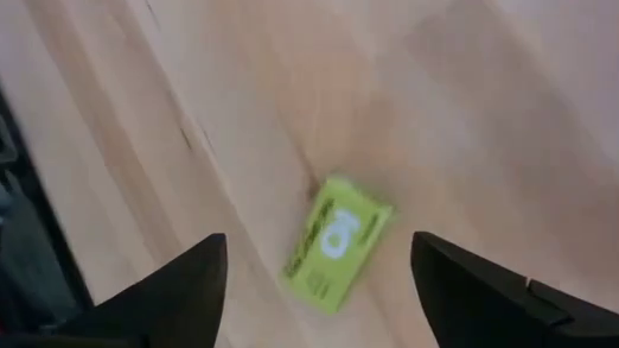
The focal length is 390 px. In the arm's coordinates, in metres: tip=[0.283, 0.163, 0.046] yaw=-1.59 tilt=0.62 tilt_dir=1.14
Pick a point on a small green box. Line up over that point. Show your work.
Small green box: pixel (337, 242)
Where the gripper would land: (380, 226)
Gap right in the picture ≈ -0.017 m
Gap up in the picture ≈ -0.008 m
Picture right, in the arm's axes = (cos(yaw), sin(yaw)) = (cos(-1.59), sin(-1.59)) = (-0.019, -1.000)
Picture up, in the arm's axes = (-sin(yaw), cos(yaw)) = (1.000, -0.019)
Move = gap right × picture right + gap up × picture up = -0.017 × (-0.019, -1.000) + (-0.008) × (1.000, -0.019) = (-0.008, 0.017) m
Target = tip + move = (0.283, 0.163) + (-0.008, 0.017) = (0.275, 0.180) m
Distance to move = √((-0.008)² + 0.017²) = 0.019 m
Lined up already (within 0.02 m)? 0.019 < 0.02, so yes
